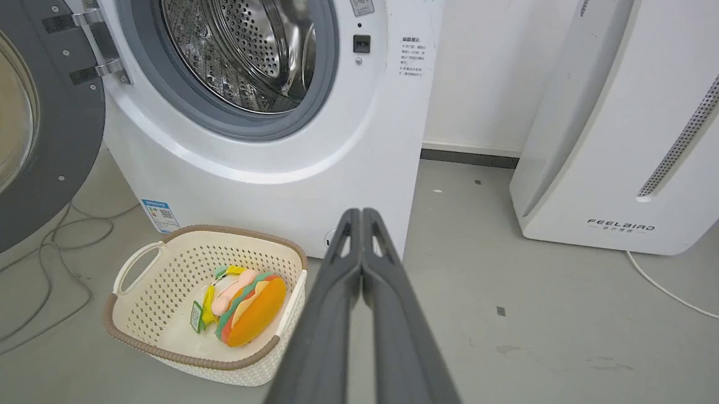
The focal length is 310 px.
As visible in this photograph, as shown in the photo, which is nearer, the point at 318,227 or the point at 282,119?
the point at 282,119

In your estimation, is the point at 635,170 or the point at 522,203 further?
the point at 522,203

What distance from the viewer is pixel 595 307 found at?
635mm

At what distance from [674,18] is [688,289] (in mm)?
591

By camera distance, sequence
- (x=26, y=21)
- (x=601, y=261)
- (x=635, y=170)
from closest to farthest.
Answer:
(x=26, y=21), (x=635, y=170), (x=601, y=261)

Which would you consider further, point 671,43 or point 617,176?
point 617,176

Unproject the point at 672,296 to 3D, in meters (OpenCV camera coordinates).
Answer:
(0.685, 0.206, 0.645)

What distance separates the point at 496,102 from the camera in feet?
2.924

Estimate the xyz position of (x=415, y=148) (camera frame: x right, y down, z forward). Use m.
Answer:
(0.085, -0.082, 0.464)

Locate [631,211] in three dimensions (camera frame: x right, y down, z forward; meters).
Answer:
(0.582, 0.020, 0.643)

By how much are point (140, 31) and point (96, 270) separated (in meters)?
0.577

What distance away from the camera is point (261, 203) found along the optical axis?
60.3 centimetres

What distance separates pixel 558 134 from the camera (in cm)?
62.8

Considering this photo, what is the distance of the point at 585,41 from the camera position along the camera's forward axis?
543 mm

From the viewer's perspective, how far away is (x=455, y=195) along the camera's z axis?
36.36 inches

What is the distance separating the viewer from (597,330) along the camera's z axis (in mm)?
596

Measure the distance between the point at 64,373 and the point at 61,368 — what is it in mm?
17

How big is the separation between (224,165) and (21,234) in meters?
0.315

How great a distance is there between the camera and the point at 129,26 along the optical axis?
440 millimetres

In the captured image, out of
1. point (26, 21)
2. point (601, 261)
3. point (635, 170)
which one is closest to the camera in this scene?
point (26, 21)

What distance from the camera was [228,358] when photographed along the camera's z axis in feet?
1.742

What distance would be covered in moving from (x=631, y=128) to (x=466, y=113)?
45.5 centimetres

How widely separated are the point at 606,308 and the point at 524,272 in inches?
6.60
